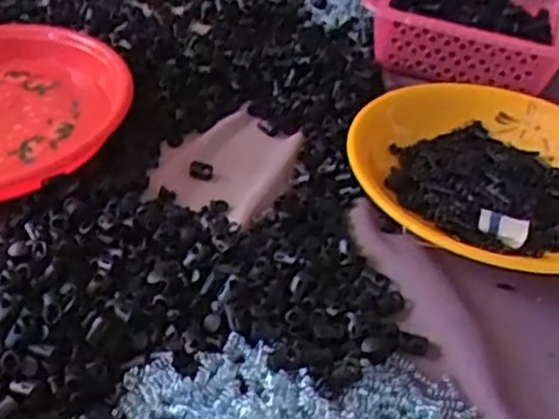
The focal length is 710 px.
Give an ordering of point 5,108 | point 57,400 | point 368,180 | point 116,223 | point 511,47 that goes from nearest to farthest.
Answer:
point 57,400, point 116,223, point 368,180, point 5,108, point 511,47

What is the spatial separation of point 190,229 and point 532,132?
0.35 m

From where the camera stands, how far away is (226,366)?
0.43 metres

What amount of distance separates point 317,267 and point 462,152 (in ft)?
0.67

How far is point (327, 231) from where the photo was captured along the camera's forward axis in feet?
1.84

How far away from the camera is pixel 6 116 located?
62.4 cm

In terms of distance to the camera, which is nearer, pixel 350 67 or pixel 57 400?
pixel 57 400

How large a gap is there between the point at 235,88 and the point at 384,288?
0.27 meters

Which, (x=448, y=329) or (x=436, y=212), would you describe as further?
(x=436, y=212)

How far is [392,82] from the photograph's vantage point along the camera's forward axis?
0.77 m

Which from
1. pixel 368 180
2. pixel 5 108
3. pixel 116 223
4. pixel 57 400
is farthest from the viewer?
pixel 5 108

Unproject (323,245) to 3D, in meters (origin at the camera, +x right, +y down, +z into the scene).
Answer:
(0.034, 0.027, 0.549)

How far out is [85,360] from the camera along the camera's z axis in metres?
0.41

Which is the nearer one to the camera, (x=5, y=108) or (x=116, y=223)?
(x=116, y=223)

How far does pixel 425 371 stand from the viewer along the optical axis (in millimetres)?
474

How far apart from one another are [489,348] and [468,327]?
20 millimetres

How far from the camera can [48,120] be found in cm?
60.8

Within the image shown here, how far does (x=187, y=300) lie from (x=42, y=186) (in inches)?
6.35

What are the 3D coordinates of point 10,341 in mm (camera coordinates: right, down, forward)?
(-158, 78, 405)

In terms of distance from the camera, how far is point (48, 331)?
411 millimetres

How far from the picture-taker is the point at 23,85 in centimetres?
65.9

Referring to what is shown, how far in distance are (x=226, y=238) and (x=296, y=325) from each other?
9.1cm

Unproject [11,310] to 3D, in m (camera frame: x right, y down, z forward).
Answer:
(-0.162, 0.061, 0.417)
